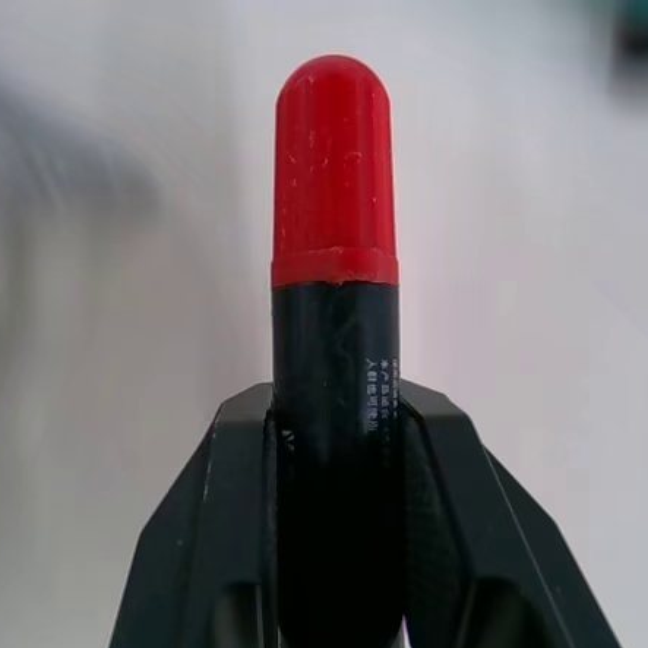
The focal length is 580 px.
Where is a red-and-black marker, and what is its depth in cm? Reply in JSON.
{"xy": [335, 269], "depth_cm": 7.9}
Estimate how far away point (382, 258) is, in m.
0.081
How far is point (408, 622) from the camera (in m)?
0.073
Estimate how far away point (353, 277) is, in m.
0.079
